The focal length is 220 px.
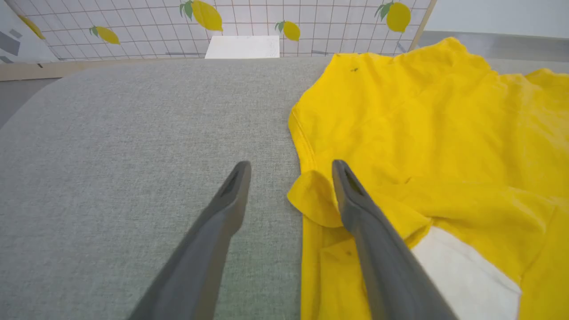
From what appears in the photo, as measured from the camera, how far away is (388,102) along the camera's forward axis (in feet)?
0.64

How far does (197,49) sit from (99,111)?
64.0cm

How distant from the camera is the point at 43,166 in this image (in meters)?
0.17

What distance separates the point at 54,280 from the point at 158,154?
3.90 inches

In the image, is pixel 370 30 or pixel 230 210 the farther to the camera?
pixel 370 30

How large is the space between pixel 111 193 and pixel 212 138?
0.270ft

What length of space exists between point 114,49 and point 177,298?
975 millimetres

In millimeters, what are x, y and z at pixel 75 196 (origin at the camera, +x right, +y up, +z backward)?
(-153, -33, -154)

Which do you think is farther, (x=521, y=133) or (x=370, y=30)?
(x=370, y=30)

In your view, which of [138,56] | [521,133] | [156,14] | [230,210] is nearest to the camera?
[230,210]

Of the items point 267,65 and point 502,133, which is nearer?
point 502,133

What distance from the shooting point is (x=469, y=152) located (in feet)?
0.53

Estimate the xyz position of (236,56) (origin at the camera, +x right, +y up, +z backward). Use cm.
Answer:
(-14.1, 29.0, -65.2)

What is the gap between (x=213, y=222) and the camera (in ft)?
0.24

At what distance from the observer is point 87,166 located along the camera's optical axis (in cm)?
17.0

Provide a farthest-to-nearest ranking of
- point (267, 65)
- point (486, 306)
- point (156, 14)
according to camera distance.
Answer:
1. point (156, 14)
2. point (267, 65)
3. point (486, 306)

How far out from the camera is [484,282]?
115 millimetres

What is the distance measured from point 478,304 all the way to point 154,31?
0.92 metres

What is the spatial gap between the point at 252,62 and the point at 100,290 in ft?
0.80

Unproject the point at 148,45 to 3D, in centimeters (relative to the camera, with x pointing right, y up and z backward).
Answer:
(-46.3, 36.8, -73.6)

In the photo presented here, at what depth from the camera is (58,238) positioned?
135 millimetres

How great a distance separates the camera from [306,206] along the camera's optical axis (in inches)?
5.54

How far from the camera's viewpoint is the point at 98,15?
0.64m
